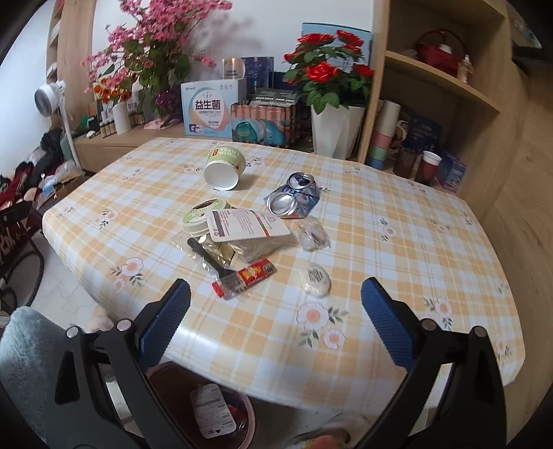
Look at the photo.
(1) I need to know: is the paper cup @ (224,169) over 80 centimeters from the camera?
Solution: Nope.
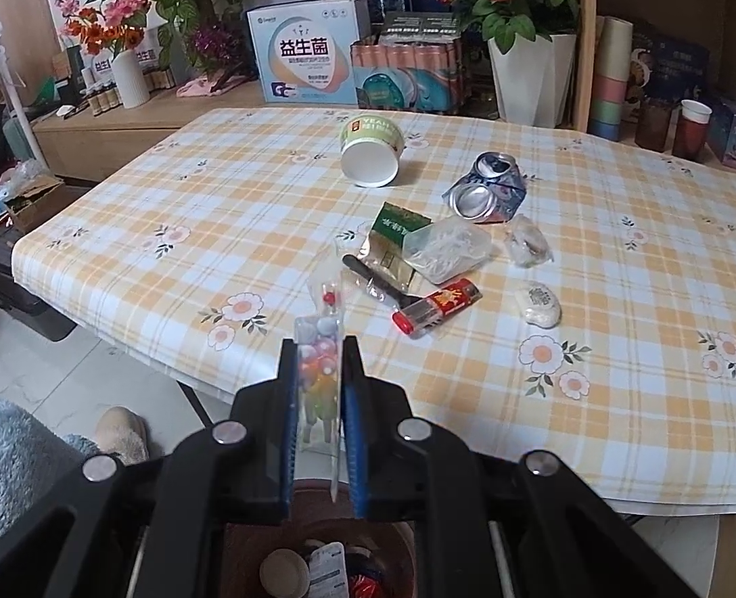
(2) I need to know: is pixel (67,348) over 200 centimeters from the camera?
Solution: Nope.
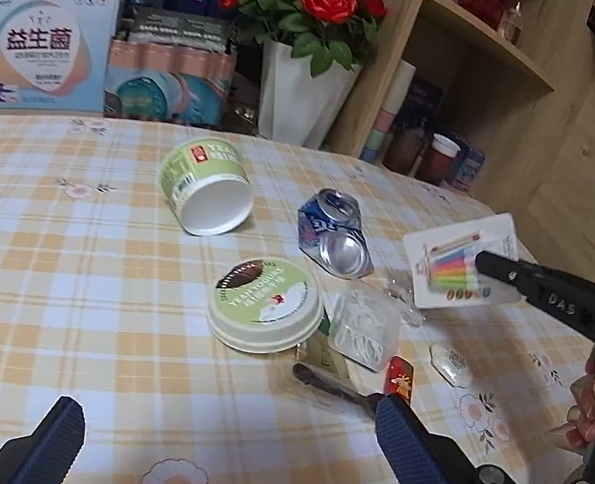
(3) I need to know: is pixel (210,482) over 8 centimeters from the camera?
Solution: Yep.
